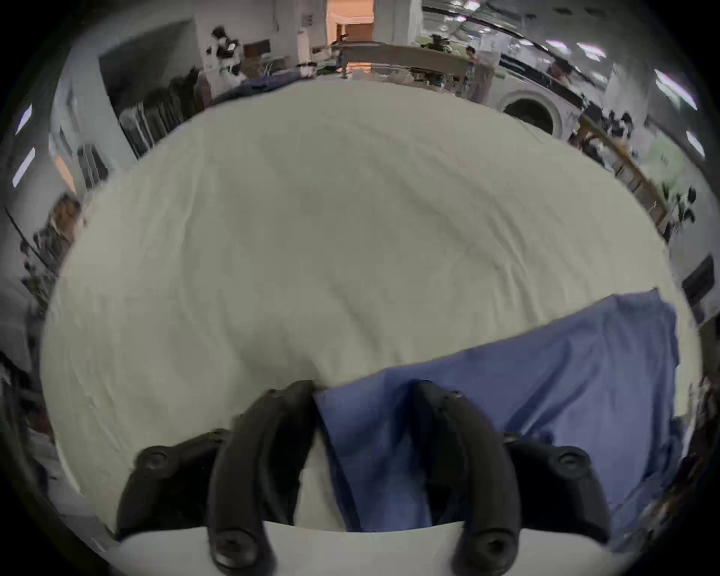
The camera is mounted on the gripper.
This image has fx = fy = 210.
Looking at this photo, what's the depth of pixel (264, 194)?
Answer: Close to 18.1 cm.
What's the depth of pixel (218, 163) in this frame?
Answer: Maybe 21.7 cm.
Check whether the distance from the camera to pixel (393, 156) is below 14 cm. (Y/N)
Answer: N
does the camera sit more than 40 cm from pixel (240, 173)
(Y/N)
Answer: N
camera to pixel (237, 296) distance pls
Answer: 13.4 cm or so.
